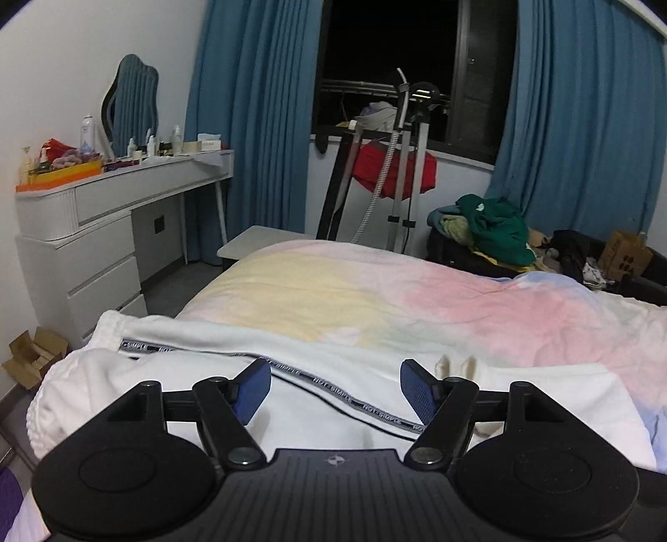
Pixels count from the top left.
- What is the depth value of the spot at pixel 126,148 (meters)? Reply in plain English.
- Relative to the camera, the spot at pixel 126,148 sits at a depth of 1.295m.
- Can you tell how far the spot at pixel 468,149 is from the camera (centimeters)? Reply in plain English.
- Along the camera's viewing axis, the spot at pixel 468,149 is 168.4cm out.
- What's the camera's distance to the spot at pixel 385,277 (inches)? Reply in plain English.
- Relative to the camera, the spot at pixel 385,277 sits at a depth of 21.6in.
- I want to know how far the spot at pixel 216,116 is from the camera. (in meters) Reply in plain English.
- The distance between the lens and the spot at pixel 216,116 is 1.724m.
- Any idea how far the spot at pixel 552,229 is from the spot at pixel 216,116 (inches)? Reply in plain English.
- The 3D distance between the spot at pixel 552,229 and the spot at pixel 216,116 comes to 90.5in.
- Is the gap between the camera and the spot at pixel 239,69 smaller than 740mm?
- No
